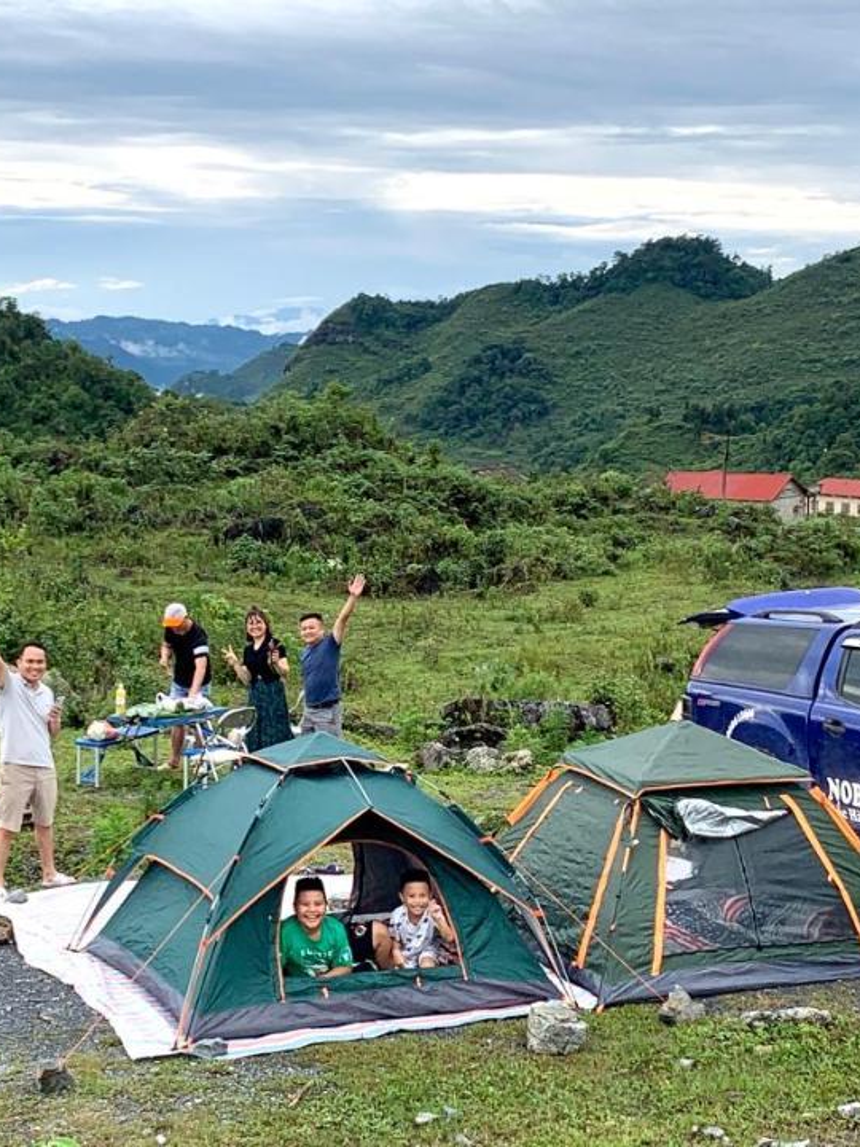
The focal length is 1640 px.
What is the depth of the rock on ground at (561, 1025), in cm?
827.3
